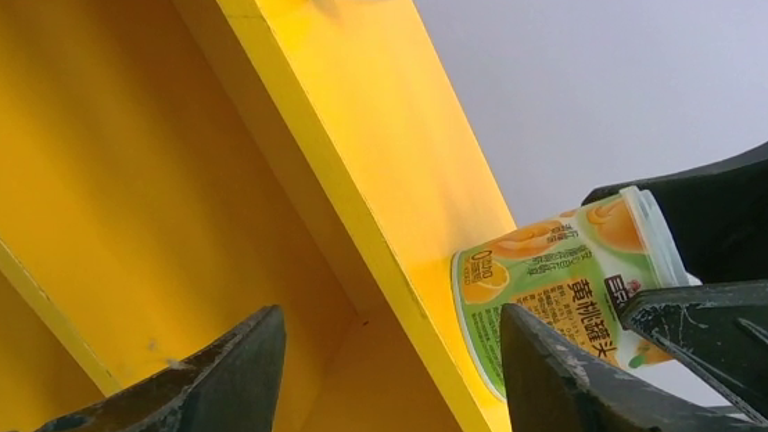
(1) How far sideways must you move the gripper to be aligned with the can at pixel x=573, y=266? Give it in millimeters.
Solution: Looks like 73mm to the right.
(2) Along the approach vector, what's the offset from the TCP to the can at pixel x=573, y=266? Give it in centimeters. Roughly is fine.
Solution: The can at pixel x=573, y=266: 5cm.
